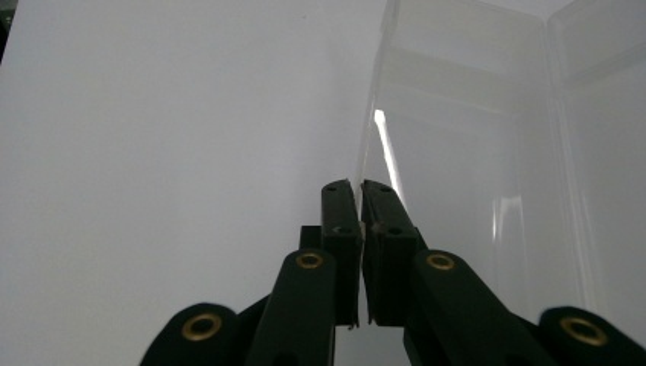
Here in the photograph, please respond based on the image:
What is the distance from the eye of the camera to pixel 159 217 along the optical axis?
138mm

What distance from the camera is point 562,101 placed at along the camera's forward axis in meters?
0.183

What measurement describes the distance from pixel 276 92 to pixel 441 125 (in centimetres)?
8.6

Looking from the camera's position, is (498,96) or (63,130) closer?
(63,130)

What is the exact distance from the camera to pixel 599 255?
0.142 m

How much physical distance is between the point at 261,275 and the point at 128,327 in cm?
5.0

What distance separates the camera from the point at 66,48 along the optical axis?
17.7 cm

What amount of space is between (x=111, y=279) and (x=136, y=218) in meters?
0.025

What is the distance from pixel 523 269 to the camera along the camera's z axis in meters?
0.139

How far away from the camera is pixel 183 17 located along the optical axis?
0.191 metres

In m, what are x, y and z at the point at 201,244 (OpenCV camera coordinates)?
(-0.049, 0.025, 0.134)

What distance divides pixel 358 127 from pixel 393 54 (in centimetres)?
5.7

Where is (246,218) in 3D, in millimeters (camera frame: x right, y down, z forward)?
(-32, 15, 140)

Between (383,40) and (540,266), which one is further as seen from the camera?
(383,40)

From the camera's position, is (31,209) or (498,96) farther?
(498,96)

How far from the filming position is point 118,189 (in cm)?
14.3

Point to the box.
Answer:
[456,153]

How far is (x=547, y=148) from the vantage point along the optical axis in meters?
0.171
